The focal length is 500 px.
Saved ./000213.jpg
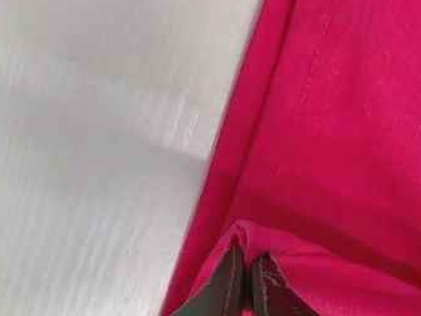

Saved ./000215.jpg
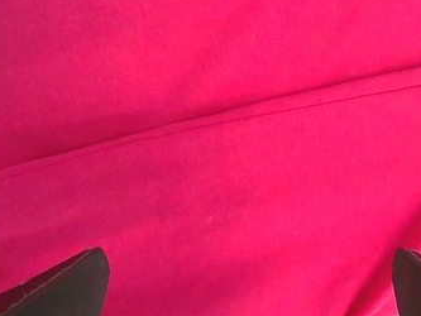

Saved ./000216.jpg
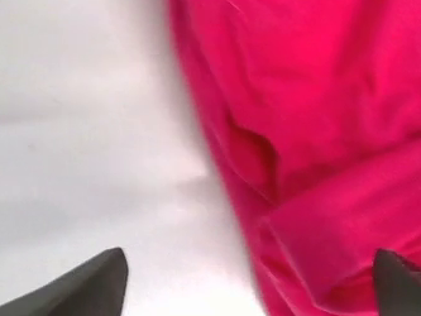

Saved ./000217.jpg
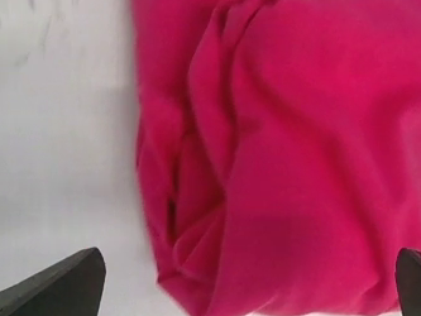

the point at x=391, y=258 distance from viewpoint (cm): 19.3
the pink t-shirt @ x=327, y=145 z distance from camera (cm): 19.5
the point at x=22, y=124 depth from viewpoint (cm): 22.4
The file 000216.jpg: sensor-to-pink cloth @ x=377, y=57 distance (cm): 19.8
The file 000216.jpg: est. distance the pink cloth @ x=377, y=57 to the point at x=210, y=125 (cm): 7.4
